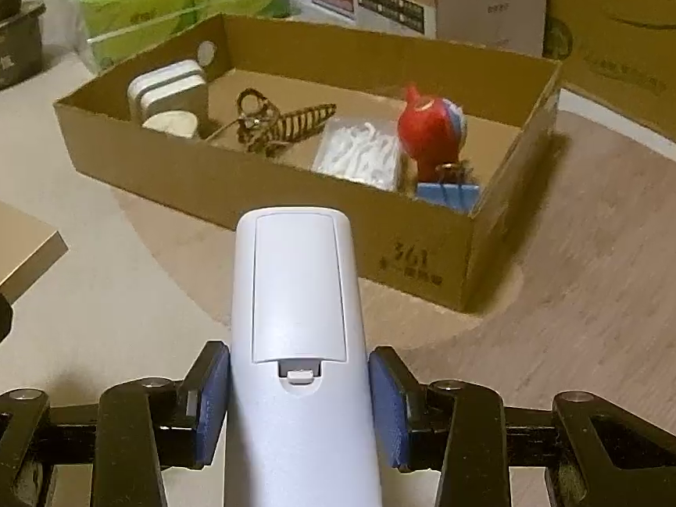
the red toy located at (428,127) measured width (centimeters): 4
